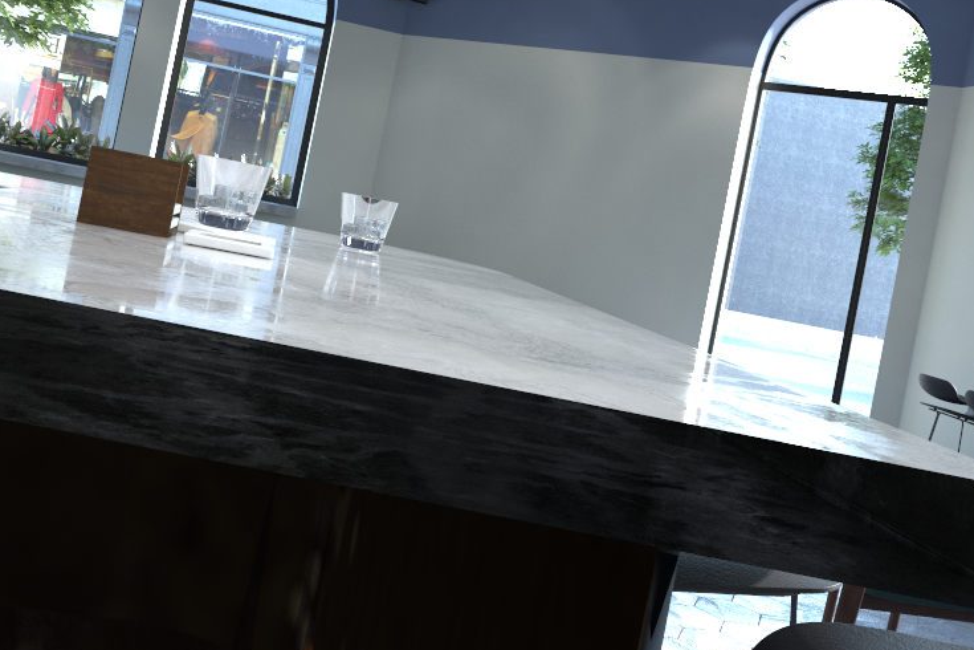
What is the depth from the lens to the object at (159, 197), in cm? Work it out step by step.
Edges: (82, 184), (257, 205)
Physical span parallel to the image plane ≈ 24.8 cm
Span in the image = √((257 − 82)² + (205 − 184)²) = 176 px
Focal length ≈ 1180 px
Distance = focal length × physical span ÷ span in the image = 1180 × 24.8 ÷ 176 = 166.3 cm
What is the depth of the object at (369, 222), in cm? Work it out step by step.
Edges: (341, 196), (397, 207)
Physical span parallel to the image plane ≈ 10.9 cm
Span in the image = √((397 − 341)² + (207 − 196)²) = 57 px
Distance = focal length × physical span ÷ span in the image = 1180 × 10.9 ÷ 57 = 225.6 cm
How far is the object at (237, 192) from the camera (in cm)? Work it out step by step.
Edges: (233, 159), (233, 229)
Physical span parallel to the image plane ≈ 10.4 cm
Span in the image = 229 − 159 = 70 px
Distance = focal length × physical span ÷ span in the image = 1180 × 10.4 ÷ 70 = 175.3 cm
